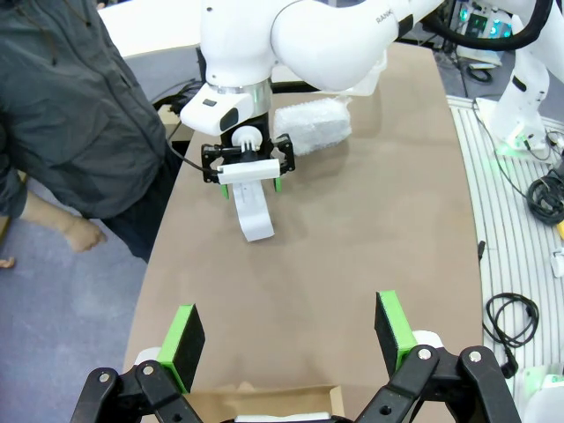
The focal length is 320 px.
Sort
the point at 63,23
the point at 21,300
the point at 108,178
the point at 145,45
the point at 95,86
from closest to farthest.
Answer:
the point at 63,23, the point at 95,86, the point at 108,178, the point at 145,45, the point at 21,300

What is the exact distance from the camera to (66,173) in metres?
0.55

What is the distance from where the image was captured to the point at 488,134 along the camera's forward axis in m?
0.81

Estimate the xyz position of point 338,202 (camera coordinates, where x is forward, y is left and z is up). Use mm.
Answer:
(584, -100, 26)

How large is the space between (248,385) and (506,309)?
571mm

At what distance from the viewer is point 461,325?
18.07 inches

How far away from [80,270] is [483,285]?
1.88 meters

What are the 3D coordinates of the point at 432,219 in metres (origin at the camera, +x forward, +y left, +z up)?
(0.555, -0.275, -0.006)

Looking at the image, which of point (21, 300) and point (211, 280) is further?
point (21, 300)

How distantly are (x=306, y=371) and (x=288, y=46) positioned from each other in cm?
44.6

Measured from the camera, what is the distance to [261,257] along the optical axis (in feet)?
1.78

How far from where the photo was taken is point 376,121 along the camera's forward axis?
675 mm

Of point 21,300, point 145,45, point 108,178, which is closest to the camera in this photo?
point 108,178

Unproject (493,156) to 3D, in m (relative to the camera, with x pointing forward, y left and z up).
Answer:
(0.781, -0.606, 0.174)

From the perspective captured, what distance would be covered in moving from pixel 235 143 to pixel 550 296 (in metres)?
0.79

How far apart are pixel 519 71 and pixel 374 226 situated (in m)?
0.61

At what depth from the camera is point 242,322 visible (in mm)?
493

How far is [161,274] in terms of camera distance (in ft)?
1.76

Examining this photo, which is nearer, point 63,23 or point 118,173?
point 63,23

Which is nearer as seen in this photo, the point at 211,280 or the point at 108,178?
the point at 211,280

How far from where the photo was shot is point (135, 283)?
1.52m

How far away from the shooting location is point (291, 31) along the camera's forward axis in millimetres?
311

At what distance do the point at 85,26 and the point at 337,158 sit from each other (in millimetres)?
584
